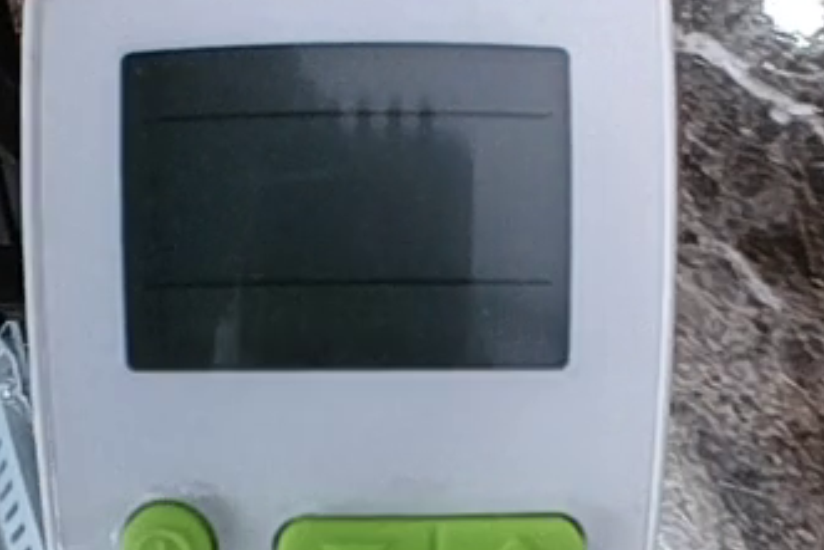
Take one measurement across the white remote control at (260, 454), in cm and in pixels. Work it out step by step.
True span ≈ 5.4 cm
Edge pixels: (41, 454), (660, 454)
Apparent span = 660 - 41 = 619 px
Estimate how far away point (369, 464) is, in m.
0.070
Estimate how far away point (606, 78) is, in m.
0.064
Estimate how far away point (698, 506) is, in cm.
17.1
